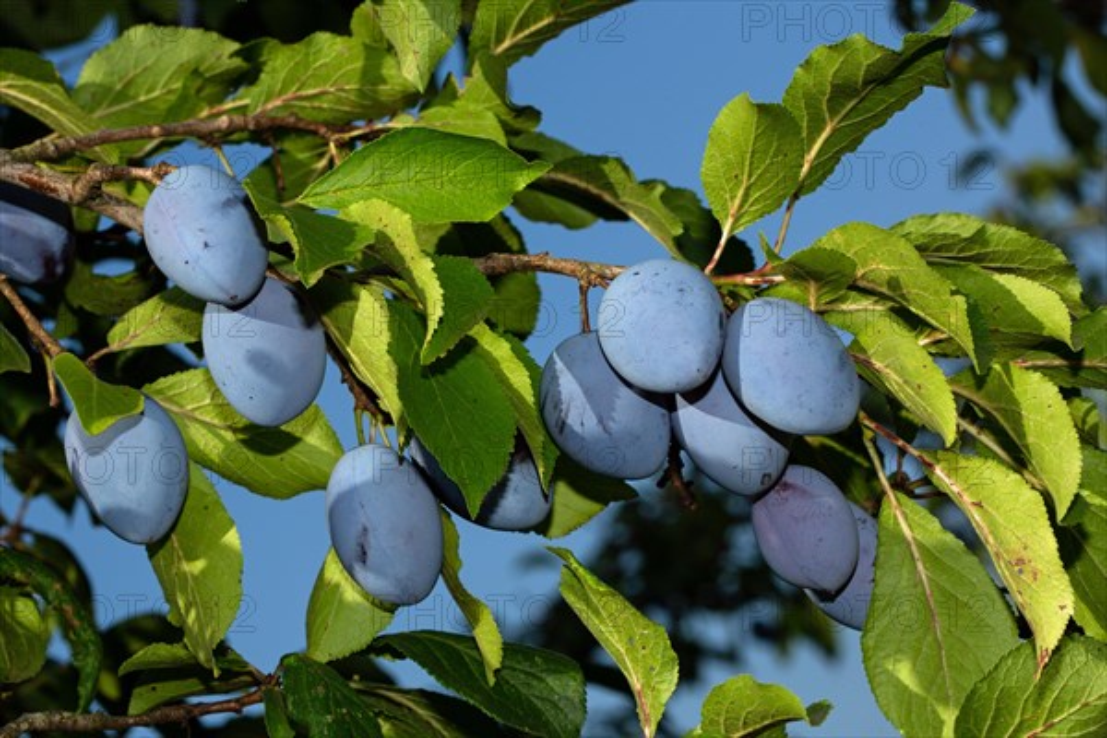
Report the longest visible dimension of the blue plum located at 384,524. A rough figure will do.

About 0.04 metres, I think.

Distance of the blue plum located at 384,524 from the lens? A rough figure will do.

0.55 metres or so.

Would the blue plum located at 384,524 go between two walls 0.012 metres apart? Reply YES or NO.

NO

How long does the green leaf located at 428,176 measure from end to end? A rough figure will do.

It comes to about 0.06 metres.

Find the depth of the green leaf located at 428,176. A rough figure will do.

0.53 metres or so.

